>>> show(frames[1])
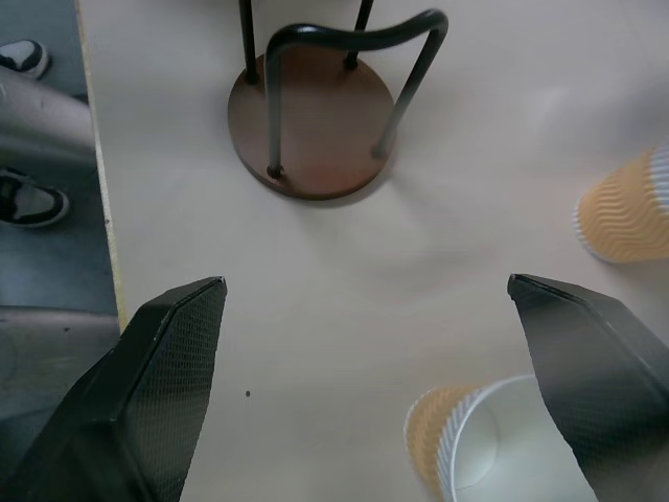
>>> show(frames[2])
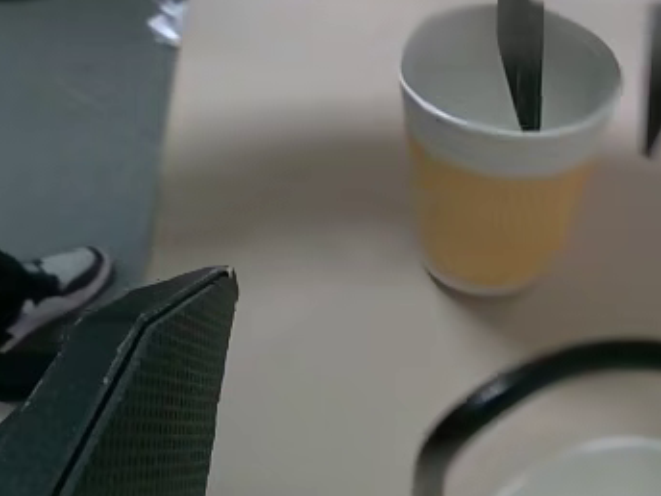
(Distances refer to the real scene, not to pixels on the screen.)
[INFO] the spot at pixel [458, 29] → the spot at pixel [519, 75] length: 2.6 centimeters
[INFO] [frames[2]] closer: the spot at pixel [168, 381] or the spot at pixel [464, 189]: the spot at pixel [168, 381]
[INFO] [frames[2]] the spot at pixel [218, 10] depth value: 41.9 centimeters
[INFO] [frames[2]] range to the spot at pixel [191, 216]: 32.6 centimeters
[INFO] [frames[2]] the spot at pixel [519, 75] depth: 25.1 centimeters
